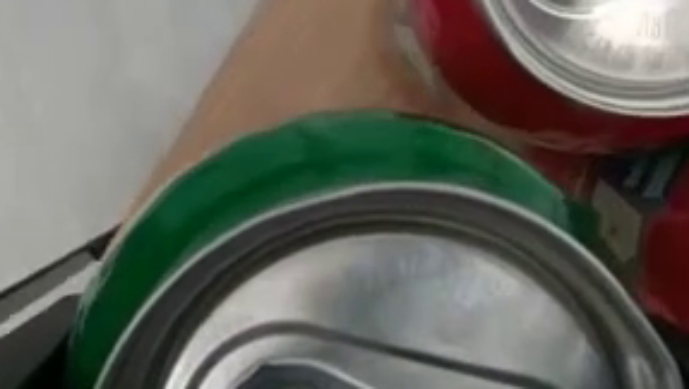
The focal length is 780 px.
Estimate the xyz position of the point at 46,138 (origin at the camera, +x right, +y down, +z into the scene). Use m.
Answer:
(-0.109, -0.021, 0.277)

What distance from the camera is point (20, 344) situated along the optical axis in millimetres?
82

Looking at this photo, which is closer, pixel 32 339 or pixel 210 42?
pixel 32 339

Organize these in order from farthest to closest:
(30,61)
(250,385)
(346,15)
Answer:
(30,61), (346,15), (250,385)

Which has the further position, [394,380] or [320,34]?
[320,34]

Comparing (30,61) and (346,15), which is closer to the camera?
(346,15)

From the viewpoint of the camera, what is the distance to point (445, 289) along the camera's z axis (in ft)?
0.238

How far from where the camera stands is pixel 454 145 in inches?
3.24

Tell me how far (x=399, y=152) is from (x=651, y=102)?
0.051m

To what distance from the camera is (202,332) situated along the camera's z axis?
0.072m

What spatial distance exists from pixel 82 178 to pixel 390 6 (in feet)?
0.423

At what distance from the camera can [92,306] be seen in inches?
3.22

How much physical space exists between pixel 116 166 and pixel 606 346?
234mm

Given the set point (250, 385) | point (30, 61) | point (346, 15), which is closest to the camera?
point (250, 385)

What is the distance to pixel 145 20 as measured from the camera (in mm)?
275

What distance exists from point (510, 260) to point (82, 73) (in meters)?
0.236

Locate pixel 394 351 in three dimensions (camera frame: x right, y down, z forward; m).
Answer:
(0.004, 0.014, 0.072)

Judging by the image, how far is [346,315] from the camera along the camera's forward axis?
72mm

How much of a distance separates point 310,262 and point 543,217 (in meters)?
0.022

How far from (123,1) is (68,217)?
81 millimetres

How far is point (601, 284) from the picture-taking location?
0.073 m

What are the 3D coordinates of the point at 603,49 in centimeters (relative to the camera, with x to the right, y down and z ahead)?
(3.6, -2.0, 11.3)

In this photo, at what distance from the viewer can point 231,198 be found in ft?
0.259
